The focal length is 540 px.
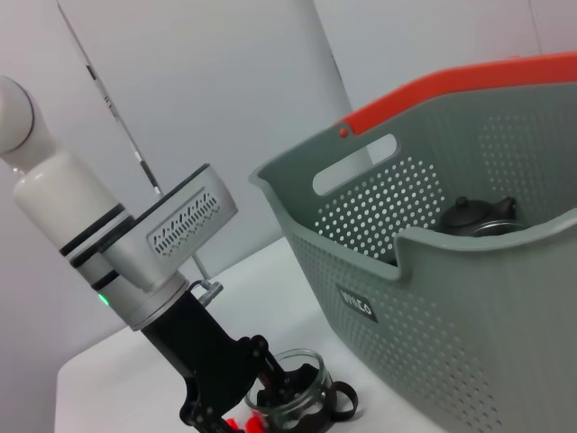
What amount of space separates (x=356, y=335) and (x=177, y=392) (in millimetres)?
242

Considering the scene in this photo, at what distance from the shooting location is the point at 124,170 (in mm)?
763

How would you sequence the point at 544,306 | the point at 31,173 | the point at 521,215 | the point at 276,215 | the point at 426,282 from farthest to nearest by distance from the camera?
the point at 521,215
the point at 276,215
the point at 31,173
the point at 426,282
the point at 544,306

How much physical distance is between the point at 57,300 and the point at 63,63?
0.323 meters

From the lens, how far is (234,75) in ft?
2.601

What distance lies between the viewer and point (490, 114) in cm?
55.6

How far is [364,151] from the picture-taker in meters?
0.913

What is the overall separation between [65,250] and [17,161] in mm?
71

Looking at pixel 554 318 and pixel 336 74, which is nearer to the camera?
pixel 554 318

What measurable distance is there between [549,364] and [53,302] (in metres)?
0.681

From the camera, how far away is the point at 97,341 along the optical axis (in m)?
0.809

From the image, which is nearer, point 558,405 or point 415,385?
point 558,405

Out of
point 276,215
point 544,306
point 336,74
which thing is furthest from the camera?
point 336,74

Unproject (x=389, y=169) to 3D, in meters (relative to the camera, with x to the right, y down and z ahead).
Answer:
(0.108, -0.057, 0.613)

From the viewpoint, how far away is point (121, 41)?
722 mm

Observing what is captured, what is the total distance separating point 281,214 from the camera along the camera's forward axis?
48.3 cm

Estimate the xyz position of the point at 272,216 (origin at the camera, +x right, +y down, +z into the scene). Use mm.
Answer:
(-34, -6, 869)

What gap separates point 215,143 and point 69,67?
21.5 cm

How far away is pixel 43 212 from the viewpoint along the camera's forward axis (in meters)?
0.392

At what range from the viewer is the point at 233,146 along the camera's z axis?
32.17 inches

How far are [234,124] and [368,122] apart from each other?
10.95 inches

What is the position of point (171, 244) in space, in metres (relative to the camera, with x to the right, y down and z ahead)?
(-0.090, 0.018, 0.404)
